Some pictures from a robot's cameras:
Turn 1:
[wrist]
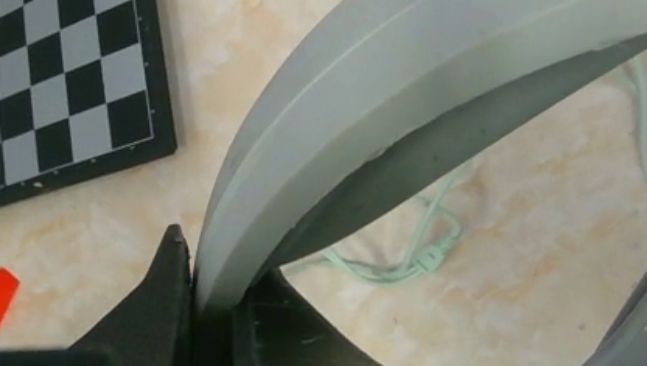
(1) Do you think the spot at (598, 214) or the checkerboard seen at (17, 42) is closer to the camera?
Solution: The spot at (598, 214).
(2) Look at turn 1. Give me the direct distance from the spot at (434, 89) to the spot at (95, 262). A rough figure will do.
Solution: 44 centimeters.
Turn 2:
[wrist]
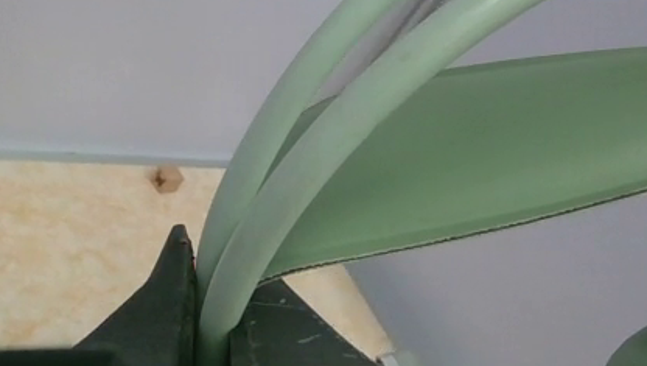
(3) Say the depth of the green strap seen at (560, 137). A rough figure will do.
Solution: 11 centimeters.
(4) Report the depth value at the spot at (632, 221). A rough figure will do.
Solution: 87 centimeters.
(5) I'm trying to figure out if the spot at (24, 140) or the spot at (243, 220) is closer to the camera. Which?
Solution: The spot at (243, 220).
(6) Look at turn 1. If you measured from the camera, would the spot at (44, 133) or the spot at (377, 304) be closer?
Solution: The spot at (377, 304).
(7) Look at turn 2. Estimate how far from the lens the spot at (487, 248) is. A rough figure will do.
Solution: 99 centimeters.
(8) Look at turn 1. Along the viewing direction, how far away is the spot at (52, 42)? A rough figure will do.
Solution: 49 centimeters.
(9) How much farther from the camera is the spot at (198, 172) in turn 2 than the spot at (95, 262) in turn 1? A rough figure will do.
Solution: 55 centimeters.
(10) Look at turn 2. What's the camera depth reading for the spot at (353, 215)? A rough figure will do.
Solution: 11 centimeters.
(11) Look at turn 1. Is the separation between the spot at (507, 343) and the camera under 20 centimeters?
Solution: No.
